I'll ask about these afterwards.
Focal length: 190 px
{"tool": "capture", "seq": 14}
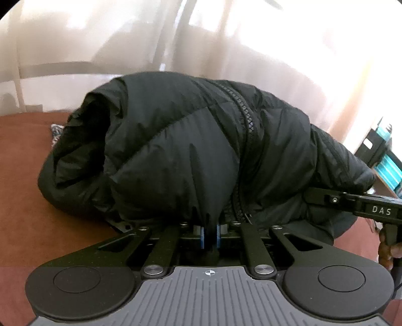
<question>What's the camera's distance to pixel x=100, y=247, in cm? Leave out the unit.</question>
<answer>7.0</answer>
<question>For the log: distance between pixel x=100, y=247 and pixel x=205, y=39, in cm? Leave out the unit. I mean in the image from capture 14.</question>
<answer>58.7</answer>
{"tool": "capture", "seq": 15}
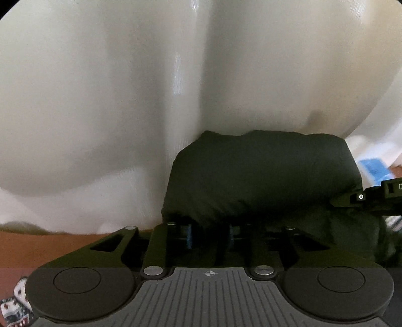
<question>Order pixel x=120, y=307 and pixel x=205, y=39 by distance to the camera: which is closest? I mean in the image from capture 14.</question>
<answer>pixel x=120, y=307</answer>
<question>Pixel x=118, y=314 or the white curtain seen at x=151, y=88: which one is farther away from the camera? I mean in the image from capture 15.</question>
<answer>white curtain seen at x=151, y=88</answer>
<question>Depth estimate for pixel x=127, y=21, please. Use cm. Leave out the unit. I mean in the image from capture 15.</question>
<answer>7.6</answer>
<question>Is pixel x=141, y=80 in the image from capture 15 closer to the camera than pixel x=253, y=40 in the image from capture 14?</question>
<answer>Yep.</answer>
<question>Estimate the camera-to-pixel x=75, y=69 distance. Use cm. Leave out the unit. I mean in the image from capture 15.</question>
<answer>8.7</answer>
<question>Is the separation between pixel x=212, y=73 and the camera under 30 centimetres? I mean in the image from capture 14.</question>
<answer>Nope.</answer>
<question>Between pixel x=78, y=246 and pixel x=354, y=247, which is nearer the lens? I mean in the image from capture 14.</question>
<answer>pixel x=78, y=246</answer>
